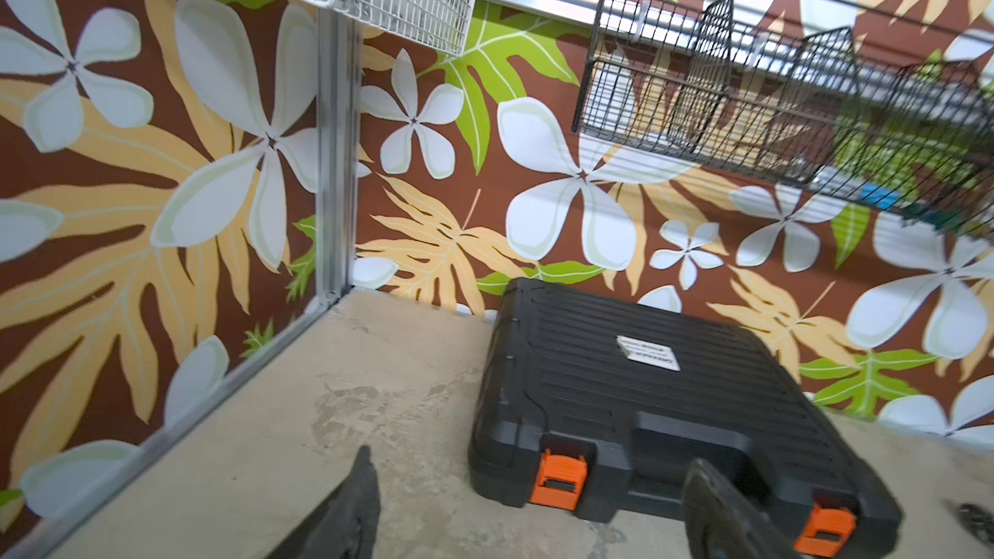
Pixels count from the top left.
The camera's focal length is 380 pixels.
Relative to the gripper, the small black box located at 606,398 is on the right.
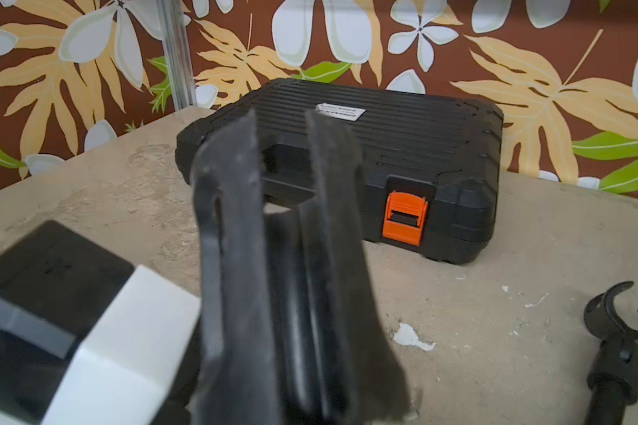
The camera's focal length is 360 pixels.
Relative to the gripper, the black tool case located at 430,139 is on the right.
